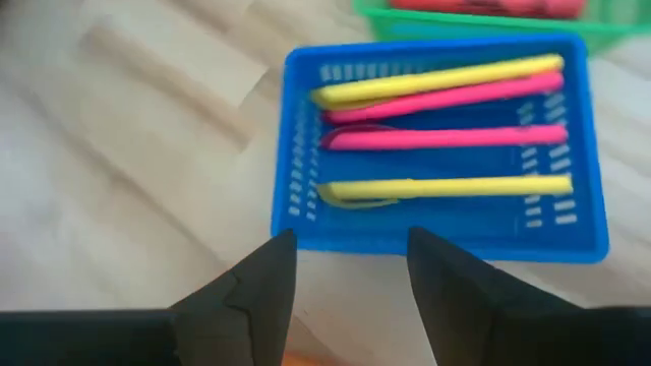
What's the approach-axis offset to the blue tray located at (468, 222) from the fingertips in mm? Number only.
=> 88
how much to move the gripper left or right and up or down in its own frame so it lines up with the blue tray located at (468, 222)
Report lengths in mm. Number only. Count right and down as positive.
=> 79, 38
